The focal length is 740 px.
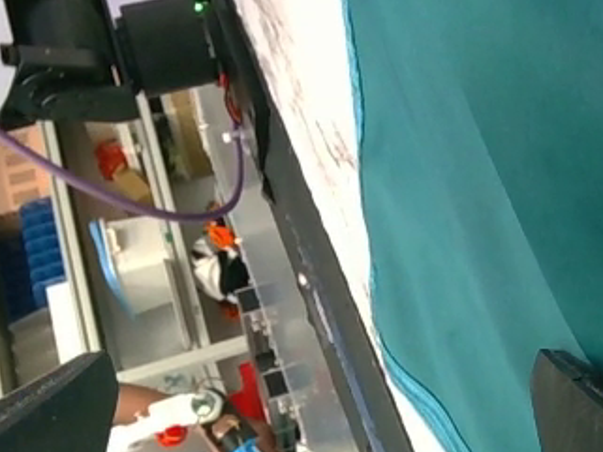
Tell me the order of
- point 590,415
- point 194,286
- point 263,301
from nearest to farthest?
point 590,415
point 263,301
point 194,286

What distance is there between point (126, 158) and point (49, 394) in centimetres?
270.1

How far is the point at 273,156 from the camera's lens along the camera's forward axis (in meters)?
0.468

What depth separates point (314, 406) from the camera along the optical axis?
0.634 meters

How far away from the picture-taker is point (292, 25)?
310 millimetres

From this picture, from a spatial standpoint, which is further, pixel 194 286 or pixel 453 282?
pixel 194 286

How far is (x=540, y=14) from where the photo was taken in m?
0.114

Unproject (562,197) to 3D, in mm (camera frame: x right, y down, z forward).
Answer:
(44, -5, 122)

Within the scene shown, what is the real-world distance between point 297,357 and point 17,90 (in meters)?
0.332

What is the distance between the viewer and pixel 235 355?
2183 millimetres

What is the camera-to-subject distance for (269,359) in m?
0.974

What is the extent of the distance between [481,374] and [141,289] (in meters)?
2.281

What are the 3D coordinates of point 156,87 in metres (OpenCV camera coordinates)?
(-0.096, -0.093, 0.509)

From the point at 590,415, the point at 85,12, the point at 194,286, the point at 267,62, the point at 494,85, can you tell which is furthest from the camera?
the point at 194,286

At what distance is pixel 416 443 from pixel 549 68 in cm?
21.9

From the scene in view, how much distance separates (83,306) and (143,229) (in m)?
0.308

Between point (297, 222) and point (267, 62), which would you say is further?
point (297, 222)

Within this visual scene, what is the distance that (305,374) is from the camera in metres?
0.633

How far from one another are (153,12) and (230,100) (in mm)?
74

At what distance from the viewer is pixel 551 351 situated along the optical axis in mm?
137

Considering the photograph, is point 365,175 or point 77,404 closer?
point 77,404

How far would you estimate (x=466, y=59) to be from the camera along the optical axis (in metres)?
0.142

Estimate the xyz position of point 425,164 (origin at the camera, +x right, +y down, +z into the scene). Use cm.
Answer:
(3.2, -1.6, 18.8)
